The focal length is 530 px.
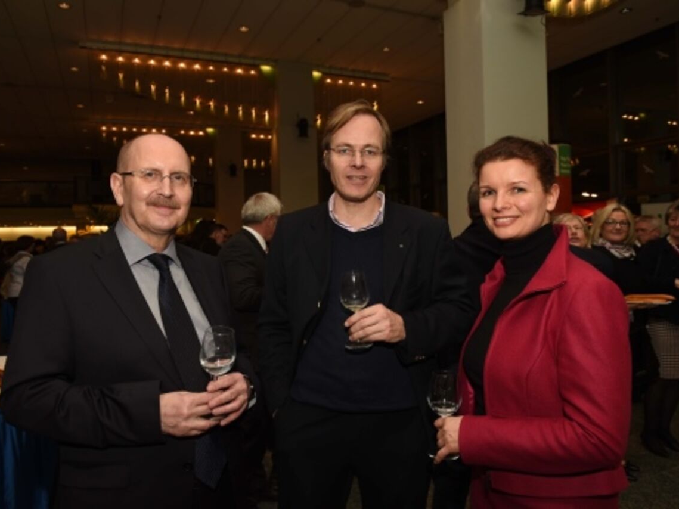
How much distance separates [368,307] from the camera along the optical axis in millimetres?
1647

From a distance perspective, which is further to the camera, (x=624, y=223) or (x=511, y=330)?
(x=624, y=223)

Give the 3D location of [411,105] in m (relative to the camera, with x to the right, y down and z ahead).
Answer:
(1.80, -3.76, 13.47)

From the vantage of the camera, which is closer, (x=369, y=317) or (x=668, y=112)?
(x=369, y=317)

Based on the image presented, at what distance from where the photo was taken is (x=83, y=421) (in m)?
1.35

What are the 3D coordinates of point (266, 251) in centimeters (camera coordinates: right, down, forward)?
(-50, -2, 364)

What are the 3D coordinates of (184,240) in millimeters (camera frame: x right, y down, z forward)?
(-2280, -206, 7836)

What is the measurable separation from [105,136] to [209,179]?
837 cm

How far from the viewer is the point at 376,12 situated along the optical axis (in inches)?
310

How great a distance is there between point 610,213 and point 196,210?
735 inches

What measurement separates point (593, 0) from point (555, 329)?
6019 millimetres

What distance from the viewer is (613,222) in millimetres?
3957

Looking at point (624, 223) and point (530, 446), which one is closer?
point (530, 446)

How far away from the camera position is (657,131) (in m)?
9.46

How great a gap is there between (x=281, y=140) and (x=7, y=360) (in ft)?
28.9

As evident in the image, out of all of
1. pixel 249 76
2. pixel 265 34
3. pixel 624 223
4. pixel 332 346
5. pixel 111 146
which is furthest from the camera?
pixel 111 146

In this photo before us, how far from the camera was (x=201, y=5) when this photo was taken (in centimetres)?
739

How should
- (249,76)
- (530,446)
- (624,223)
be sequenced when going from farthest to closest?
1. (249,76)
2. (624,223)
3. (530,446)

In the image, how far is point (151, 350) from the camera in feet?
4.85

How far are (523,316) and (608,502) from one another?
532 millimetres

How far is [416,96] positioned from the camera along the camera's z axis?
41.7 ft

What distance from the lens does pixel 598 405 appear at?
128 cm

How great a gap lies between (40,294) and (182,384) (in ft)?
1.48
